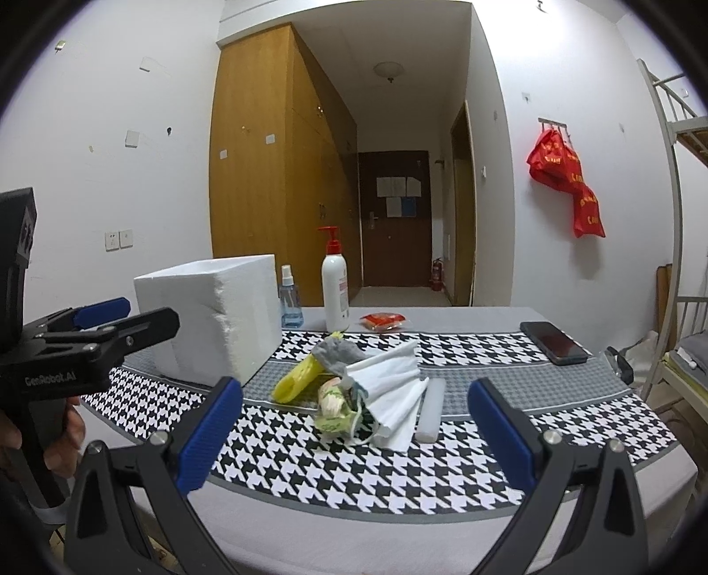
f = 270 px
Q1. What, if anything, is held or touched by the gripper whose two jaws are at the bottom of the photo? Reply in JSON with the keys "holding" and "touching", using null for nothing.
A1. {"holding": null, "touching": null}

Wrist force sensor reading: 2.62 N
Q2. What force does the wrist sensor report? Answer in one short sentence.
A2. The wrist sensor reports a force of 2.62 N.

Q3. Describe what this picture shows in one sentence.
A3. An open gripper with blue pads faces a table covered with a patterned cloth and assorted items, in a room with a wooden wardrobe, a dark door and a bunk bed, while a hand holds another gripper at the left.

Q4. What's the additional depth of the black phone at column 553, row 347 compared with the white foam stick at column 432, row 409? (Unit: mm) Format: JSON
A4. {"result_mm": 85}

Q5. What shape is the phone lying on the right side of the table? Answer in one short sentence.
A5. It is a flat rectangle with rounded corners.

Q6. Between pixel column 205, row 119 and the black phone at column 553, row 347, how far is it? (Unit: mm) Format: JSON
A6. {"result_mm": 2121}

